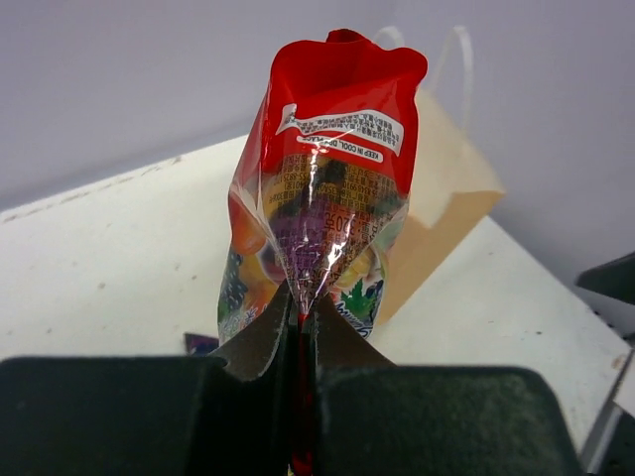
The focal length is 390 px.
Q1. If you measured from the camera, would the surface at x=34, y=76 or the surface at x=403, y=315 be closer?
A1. The surface at x=34, y=76.

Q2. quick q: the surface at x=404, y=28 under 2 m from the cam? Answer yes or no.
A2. Yes.

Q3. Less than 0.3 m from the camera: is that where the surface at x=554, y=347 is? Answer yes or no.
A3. No.

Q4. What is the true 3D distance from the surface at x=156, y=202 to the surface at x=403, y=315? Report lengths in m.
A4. 0.39 m.

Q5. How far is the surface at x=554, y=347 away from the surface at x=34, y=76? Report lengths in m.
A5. 0.79 m.

